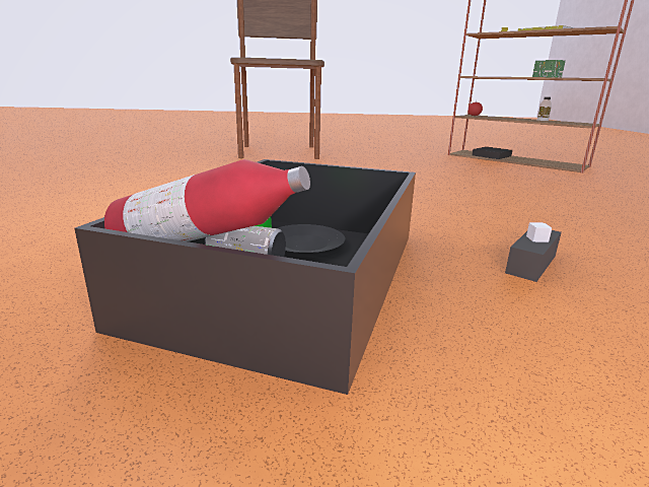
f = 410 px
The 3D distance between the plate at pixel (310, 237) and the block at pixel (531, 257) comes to 49 centimetres.
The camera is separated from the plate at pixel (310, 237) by 102 centimetres.
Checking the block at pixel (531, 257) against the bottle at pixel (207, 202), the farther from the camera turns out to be the block.
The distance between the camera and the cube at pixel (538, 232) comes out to 87 centimetres.
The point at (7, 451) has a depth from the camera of 43 centimetres.
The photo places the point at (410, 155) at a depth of 227 centimetres.
